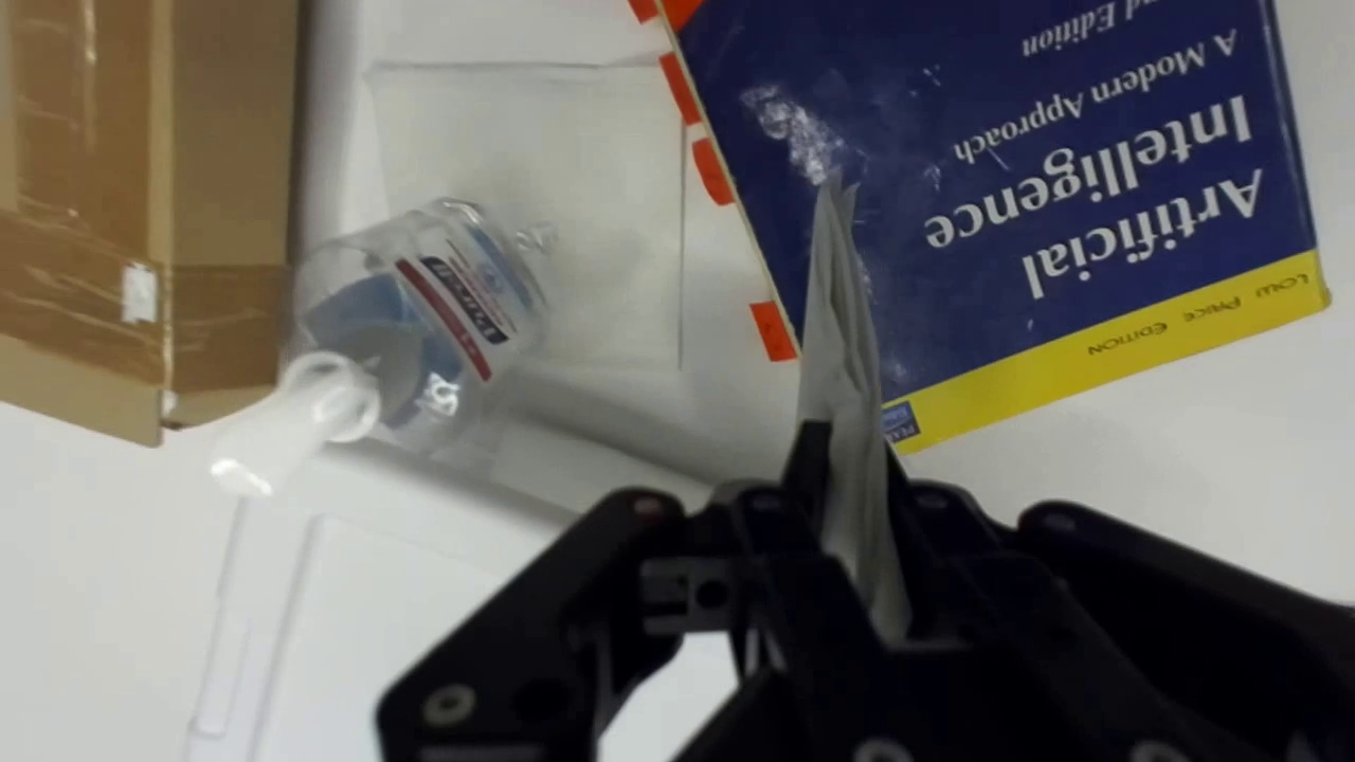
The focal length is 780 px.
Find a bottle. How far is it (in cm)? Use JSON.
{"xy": [420, 308], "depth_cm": 23.8}
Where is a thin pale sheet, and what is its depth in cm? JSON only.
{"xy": [543, 141], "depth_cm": 31.3}
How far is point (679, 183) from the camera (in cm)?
31.5
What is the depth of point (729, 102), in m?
0.26
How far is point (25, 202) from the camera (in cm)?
27.8
